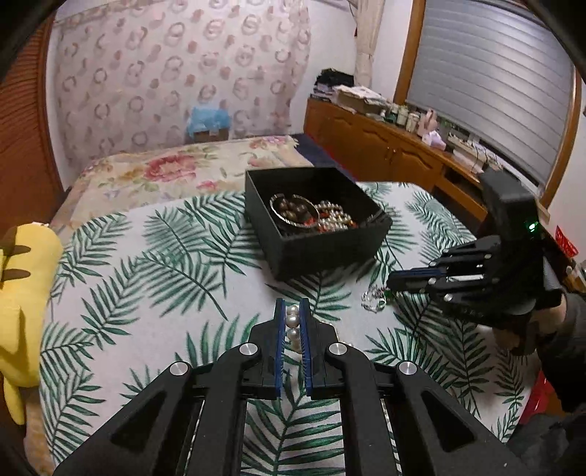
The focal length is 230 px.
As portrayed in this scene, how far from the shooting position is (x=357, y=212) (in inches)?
10.66

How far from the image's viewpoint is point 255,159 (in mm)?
1081

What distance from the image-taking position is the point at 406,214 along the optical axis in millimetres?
348

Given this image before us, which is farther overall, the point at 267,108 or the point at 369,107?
the point at 267,108

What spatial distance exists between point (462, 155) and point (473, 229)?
1.988 feet

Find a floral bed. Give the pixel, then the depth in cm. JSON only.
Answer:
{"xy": [175, 171], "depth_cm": 90.6}

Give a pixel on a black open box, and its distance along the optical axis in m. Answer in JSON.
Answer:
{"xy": [329, 241], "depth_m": 0.199}

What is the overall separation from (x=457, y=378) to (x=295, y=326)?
0.191 metres

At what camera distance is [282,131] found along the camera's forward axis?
2.010 metres

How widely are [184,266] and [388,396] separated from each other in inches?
8.30

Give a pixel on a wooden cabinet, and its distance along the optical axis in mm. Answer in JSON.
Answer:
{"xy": [385, 146], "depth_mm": 1361}

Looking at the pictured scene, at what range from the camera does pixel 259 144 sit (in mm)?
1231

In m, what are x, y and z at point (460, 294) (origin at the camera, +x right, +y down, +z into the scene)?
(0.137, 0.037, 0.145)

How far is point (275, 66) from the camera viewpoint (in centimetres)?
152.1

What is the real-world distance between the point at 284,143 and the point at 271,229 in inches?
50.06

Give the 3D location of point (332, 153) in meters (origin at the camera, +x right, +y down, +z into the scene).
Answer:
(0.351, -0.857, 1.871)

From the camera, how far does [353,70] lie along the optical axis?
1.695m

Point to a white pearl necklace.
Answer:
(293,322)

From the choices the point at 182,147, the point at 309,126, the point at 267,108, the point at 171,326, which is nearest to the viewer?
the point at 171,326

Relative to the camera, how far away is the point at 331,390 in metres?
0.065

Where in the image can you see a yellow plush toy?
(22, 293)

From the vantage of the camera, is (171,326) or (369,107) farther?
(369,107)

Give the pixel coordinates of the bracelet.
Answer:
(373, 298)
